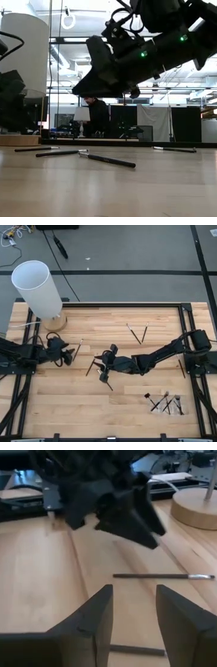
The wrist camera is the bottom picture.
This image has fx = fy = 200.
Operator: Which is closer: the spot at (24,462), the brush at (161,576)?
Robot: the brush at (161,576)
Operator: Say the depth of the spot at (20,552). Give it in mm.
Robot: roughly 325 mm
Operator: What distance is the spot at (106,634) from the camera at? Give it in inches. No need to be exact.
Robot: roughly 3 in
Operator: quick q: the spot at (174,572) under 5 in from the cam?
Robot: no
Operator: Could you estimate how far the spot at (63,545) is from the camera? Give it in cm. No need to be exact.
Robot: roughly 34 cm
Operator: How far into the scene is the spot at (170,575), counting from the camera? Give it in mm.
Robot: roughly 272 mm
